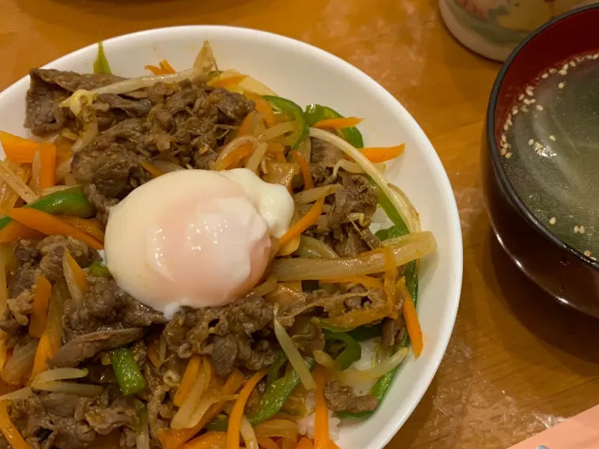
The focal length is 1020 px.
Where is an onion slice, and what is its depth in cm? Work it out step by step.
Location: (355, 264)
Edge pixels: (274, 275), (435, 245)
Size in pixels = √((435 - 274)² + (275 - 245)²) = 164 px
Actual size ≈ 6.1 cm
Depth = focal length · actual size / size in pixels = 1020 · 6.1 / 164 = 37.9 cm
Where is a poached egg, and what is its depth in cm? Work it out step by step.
Location: (195, 236)
Edge pixels: (108, 266), (293, 203)
Size in pixels = √((293 - 108)² + (266 - 203)²) = 195 px
Actual size ≈ 6.9 cm
Depth = focal length · actual size / size in pixels = 1020 · 6.9 / 195 = 36.1 cm
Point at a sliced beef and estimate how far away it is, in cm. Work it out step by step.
Location: (221, 333)
Edge pixels: (167, 341), (270, 323)
Size in pixels = √((270 - 167)² + (341 - 323)²) = 105 px
Actual size ≈ 3.7 cm
Depth = focal length · actual size / size in pixels = 1020 · 3.7 / 105 = 35.9 cm
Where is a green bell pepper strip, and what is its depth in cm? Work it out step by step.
Location: (405, 342)
Edge pixels: (366, 416), (415, 260)
Size in pixels = √((415 - 366)² + (416 - 260)²) = 164 px
Actual size ≈ 6.1 cm
Depth = focal length · actual size / size in pixels = 1020 · 6.1 / 164 = 37.9 cm
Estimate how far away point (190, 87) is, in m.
0.410
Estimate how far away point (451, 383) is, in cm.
40.0
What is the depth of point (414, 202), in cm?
41.2
